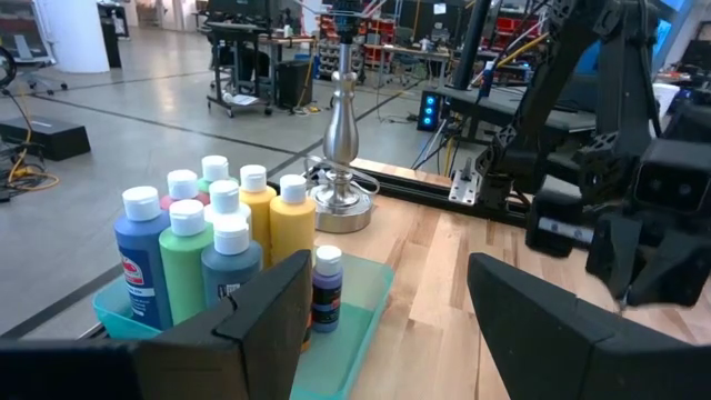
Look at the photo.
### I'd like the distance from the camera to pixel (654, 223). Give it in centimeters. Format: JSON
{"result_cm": 28.7}

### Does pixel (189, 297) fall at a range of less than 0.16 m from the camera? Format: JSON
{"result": false}

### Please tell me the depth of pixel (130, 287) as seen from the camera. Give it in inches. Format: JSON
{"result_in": 13.2}

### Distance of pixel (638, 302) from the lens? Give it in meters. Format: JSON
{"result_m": 0.242}

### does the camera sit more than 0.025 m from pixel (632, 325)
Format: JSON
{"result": true}

